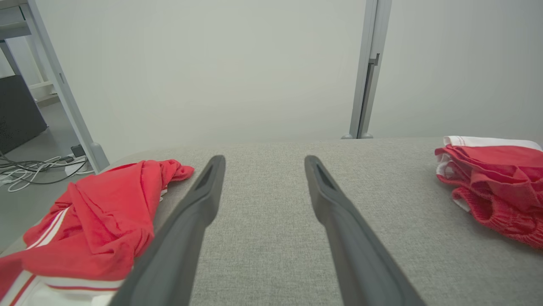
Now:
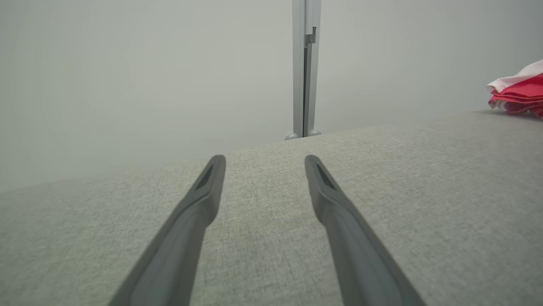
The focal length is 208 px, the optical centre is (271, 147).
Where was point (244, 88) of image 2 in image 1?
[315, 96]
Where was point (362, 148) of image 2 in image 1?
[389, 149]
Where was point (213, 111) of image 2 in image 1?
[291, 111]
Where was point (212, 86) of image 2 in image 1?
[293, 93]
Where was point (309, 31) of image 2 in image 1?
[373, 56]
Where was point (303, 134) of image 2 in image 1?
[357, 136]
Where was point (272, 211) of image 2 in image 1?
[332, 169]
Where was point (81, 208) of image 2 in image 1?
[242, 156]
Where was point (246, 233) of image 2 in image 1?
hidden
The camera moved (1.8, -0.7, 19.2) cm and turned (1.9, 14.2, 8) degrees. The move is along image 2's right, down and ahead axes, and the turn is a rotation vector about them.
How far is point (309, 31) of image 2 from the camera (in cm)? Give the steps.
Match in image 1: (373, 56)
Lens distortion: small
Corrected for the turn = (373, 56) rotated by (-1.9, -14.2, -8) degrees = (303, 62)
Parallax in y = 62 - 31 = 31 px
Pixels from centre = 62 - 147 = -85 px
Depth = (focal length * move down - pixels from centre * move ahead) / parallax = (208 * (-0.7) - (-85) * 19.2) / 31 = (-145.6 - (-1632)) / 31 = 1486.4 / 31 = 47.9 cm
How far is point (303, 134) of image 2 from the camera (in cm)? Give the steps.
Match in image 1: (357, 136)
Lens distortion: small
Corrected for the turn = (357, 136) rotated by (-1.9, -14.2, -8) degrees = (300, 136)
Parallax in x = 300 - 303 = -3 px, too small to triangulate
Depth by eye ~ 61.0 cm
